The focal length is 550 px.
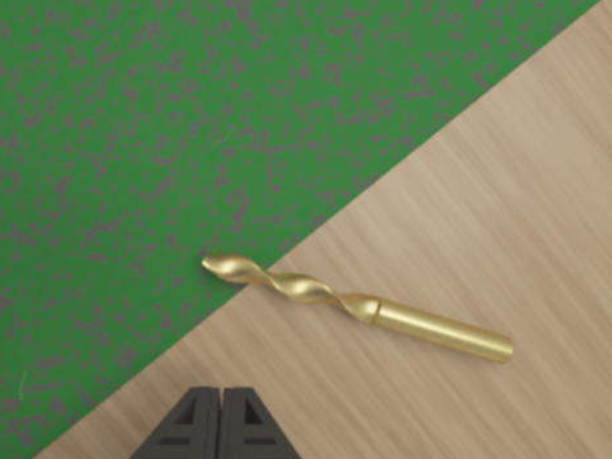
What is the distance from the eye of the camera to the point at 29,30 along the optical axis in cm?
13.8

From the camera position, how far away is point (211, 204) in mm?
145

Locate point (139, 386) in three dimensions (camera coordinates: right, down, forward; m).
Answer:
(-0.044, 0.042, 0.144)

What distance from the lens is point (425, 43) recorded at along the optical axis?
5.92 inches

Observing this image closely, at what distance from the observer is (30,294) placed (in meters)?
0.141

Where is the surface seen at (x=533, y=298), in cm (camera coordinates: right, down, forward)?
(6.2, 1.9, 15.5)

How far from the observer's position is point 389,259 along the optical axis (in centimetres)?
15.0

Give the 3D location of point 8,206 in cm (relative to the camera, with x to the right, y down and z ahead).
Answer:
(-7.8, -0.6, 13.9)

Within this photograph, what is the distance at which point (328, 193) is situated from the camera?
0.149 metres

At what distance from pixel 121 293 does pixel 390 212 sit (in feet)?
0.247

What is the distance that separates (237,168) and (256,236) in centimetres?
1.9

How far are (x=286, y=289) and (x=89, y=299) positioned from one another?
5.3 cm

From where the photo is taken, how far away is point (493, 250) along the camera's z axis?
0.504 feet

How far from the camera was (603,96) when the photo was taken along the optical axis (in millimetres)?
156

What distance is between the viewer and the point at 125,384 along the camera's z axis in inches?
5.66

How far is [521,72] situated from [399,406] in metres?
0.096
